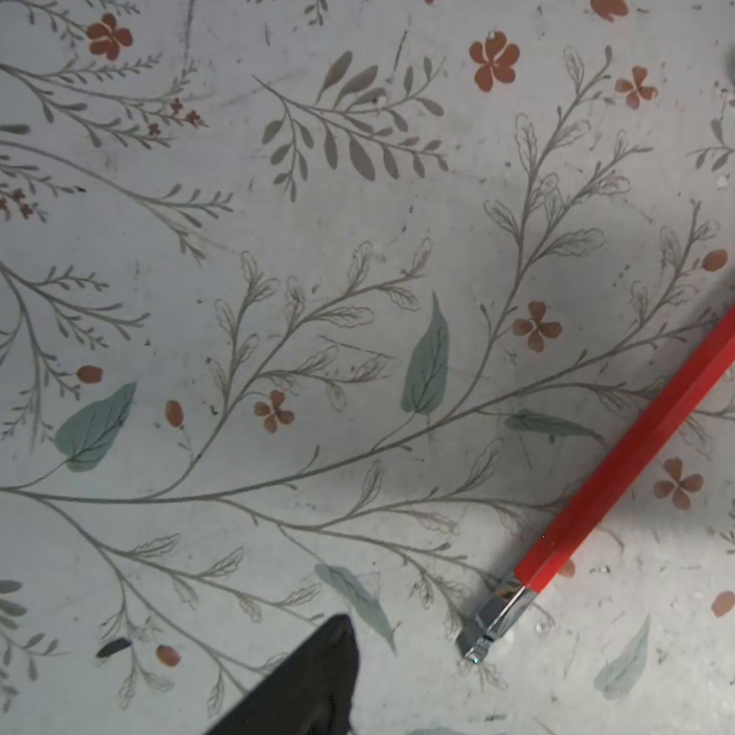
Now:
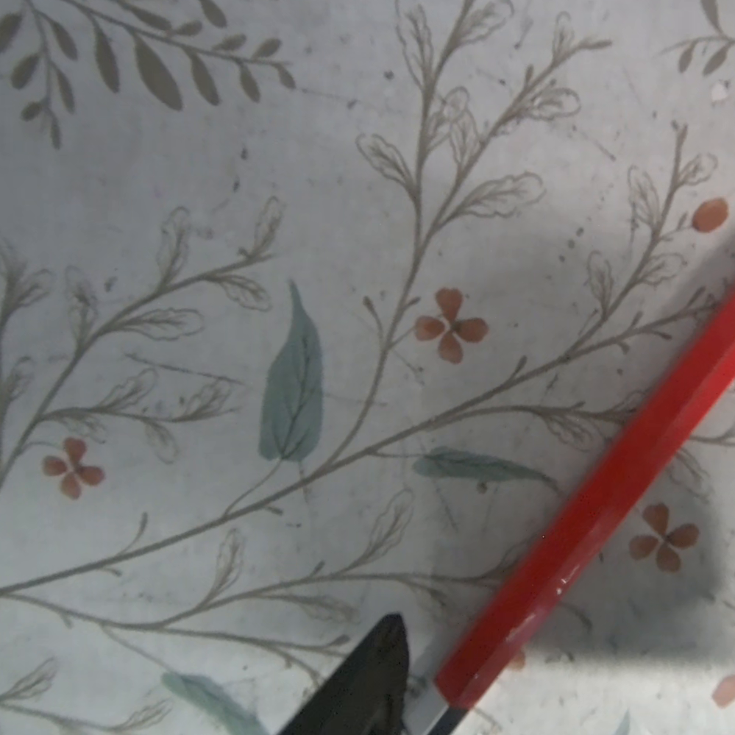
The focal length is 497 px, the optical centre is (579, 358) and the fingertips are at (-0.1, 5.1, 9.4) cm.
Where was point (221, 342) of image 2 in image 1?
[383, 330]
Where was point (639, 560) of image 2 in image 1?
[660, 499]
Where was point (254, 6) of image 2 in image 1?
[426, 119]
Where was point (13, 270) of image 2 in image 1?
[254, 277]
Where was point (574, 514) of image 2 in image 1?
[615, 460]
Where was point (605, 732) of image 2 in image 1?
[631, 631]
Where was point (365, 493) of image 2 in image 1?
[470, 439]
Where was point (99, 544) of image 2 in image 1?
[284, 466]
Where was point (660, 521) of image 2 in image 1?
[675, 470]
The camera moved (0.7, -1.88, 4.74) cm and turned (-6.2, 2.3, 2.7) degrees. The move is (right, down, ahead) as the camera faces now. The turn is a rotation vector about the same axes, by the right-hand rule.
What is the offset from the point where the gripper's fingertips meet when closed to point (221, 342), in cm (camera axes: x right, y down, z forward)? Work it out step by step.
Same point in image 1: (383, 330)
Lens distortion: small
Without the rotation = (383, 330) rotated by (6.2, -2.3, -2.7) degrees = (355, 285)
Shift in x = 355 - 221 = 134 px
Pixels from centre = 355 - 579 = -224 px
Depth = (focal length * move right - pixels from centre * move ahead) / shift = (497 * 0.7 - (-224) * 4.74) / 134 = (347.9 - (-1061.76)) / 134 = 1409.66 / 134 = 10.5 cm
Right of the camera = (x - centre x) * depth / focal length = (221 - 579) * 10.5 / 497 = -7.6 cm
Down from the camera = (y - centre y) * depth / focal length = (342 - 358) * 10.5 / 497 = -0.3 cm
From the fingertips = (right, down, depth) - fingertips = (-7.6, -0.3, 10.5) - (-0.1, 5.1, 9.4) = (-7.5, -5.4, 1.1) cm
Between the fingers? no
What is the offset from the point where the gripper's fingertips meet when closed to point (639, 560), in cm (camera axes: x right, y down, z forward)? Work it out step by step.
Same point in image 1: (660, 499)
Lens distortion: small
Without the rotation = (660, 499) rotated by (6.2, -2.3, -2.7) degrees = (643, 438)
Shift in y = 438 - 560 = -122 px
Pixels from centre = 438 - 358 = 80 px
Depth = (focal length * move down - pixels from centre * move ahead) / shift = (497 * (-1.88) - 80 * 4.74) / (-122) = (-934.36 - 379.2) / (-122) = -1313.56 / (-122) = 10.8 cm
Right of the camera ≈ 1.3 cm
Down from the camera ≈ 4.1 cm
From the fingertips = (right, down, depth) - fingertips = (1.3, 4.1, 10.8) - (-0.1, 5.1, 9.4) = (1.4, -1.0, 1.4) cm
Between the fingers? no
